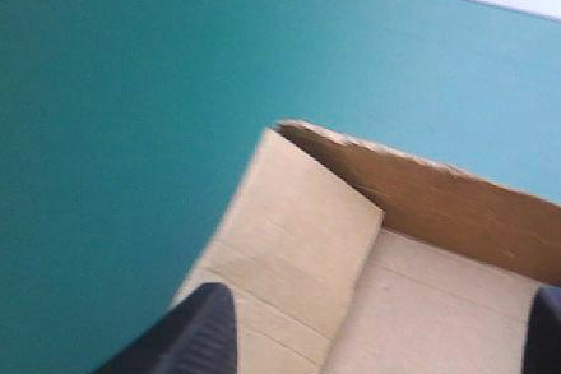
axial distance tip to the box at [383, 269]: 298 millimeters
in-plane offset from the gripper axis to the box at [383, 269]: right: 4 millimeters; down: 161 millimeters
